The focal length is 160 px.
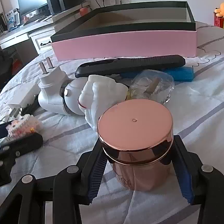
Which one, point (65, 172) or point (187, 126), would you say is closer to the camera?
point (65, 172)

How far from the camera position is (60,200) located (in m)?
0.059

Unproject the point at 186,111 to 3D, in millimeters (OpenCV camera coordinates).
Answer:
(76, 0, 150)

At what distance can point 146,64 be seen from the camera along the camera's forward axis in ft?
0.607

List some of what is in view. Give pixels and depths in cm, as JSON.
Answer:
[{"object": "copper jar", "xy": [136, 142], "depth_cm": 8.3}]

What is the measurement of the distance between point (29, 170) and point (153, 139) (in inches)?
5.42

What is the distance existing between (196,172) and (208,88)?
5.23 inches

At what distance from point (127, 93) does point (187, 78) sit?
82 mm

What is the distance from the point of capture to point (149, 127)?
0.088m

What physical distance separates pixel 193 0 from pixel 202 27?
995mm

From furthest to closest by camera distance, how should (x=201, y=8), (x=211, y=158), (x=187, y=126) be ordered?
1. (x=201, y=8)
2. (x=187, y=126)
3. (x=211, y=158)

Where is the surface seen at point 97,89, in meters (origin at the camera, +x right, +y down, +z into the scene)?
(-0.013, -0.019, 0.139)

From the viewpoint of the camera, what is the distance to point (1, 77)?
1.448 meters

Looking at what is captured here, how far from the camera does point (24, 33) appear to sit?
1.059 metres

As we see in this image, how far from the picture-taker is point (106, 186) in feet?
0.395

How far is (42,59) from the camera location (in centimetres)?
36.0

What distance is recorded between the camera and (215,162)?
10.5 centimetres

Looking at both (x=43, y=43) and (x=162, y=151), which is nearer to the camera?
(x=162, y=151)
